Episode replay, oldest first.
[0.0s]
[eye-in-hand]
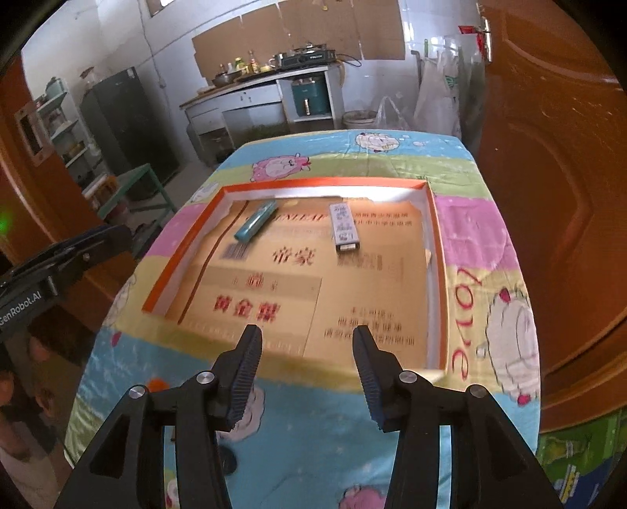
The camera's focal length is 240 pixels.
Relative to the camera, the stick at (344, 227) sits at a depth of 25.9 cm.
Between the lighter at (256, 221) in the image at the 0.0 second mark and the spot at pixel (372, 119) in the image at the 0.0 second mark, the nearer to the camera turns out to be the lighter at (256, 221) in the image at the 0.0 second mark.
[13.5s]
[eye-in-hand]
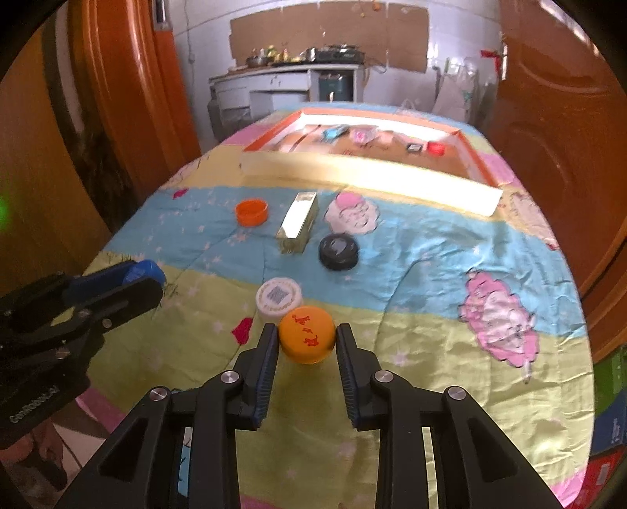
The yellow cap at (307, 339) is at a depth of 11.5 cm.
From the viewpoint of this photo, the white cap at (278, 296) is 14.8 cm away.
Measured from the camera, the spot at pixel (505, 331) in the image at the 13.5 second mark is 12.6 cm away.
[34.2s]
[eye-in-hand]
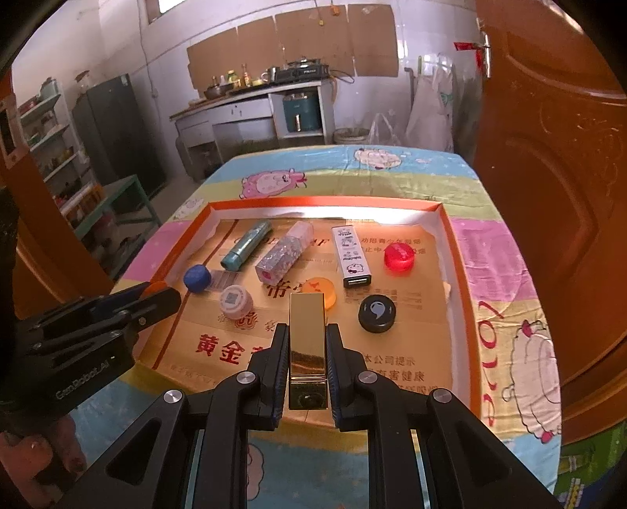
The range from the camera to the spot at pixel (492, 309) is 17.4 cm.
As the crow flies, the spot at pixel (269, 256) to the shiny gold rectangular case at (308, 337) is 12.6 cm.
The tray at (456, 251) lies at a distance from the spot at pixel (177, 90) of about 269.9 cm.
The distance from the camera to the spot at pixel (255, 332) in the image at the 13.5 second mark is 14.6 cm.
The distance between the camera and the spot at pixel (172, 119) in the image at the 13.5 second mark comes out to 27.2 cm.
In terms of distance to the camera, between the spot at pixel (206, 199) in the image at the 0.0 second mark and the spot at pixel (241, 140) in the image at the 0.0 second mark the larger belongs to the spot at pixel (241, 140) in the image at the 0.0 second mark.
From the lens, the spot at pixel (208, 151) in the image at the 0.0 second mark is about 182.5 cm away.
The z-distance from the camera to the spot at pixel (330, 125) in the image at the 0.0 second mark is 146.7 cm.
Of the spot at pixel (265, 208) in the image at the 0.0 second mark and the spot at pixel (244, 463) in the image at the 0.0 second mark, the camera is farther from the spot at pixel (265, 208) in the image at the 0.0 second mark.
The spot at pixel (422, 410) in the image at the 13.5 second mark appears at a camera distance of 6.4 cm.
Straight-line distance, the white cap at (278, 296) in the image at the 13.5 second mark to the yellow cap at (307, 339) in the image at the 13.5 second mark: 4.1 cm.
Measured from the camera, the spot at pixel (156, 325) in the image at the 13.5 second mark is 15.0 cm away.
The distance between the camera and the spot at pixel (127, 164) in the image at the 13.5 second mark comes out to 23.9 cm.
